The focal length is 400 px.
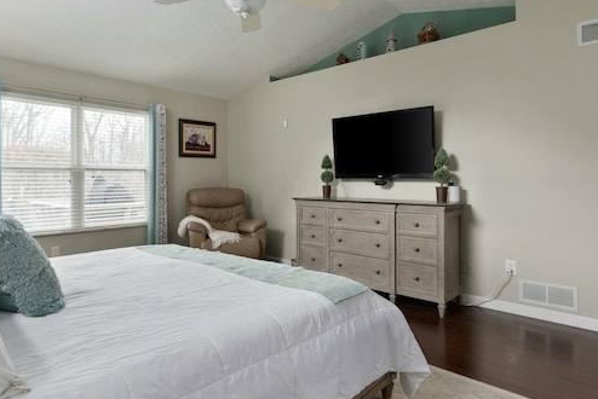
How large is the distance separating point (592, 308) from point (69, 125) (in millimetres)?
5229

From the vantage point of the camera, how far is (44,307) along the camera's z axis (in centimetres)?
147

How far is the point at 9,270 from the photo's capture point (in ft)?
4.69

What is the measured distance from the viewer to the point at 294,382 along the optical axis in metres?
1.46

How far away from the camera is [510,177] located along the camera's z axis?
3603 mm

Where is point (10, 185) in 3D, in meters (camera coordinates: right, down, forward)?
(-2.90, -0.14, 3.85)

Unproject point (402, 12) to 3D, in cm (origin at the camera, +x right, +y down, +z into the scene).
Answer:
(115, -209, 444)

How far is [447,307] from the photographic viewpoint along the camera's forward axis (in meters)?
3.76

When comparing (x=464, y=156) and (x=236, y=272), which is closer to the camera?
(x=236, y=272)

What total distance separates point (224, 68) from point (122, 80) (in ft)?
4.10

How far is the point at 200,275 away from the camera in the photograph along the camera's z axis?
82.5 inches

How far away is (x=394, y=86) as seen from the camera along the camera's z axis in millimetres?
4284

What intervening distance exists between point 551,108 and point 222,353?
3371 mm

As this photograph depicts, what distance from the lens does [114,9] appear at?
11.1ft

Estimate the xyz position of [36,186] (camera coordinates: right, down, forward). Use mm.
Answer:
(-2758, -134, 4041)

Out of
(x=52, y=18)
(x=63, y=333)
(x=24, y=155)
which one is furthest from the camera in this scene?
(x=24, y=155)

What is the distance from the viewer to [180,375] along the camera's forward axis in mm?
1162

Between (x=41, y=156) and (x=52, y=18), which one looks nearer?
(x=52, y=18)

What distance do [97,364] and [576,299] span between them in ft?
11.7

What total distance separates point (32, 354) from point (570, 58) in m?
3.98

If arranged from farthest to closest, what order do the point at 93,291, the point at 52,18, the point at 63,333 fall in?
the point at 52,18
the point at 93,291
the point at 63,333

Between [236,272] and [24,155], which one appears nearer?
[236,272]

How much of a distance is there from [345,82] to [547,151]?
7.23 feet
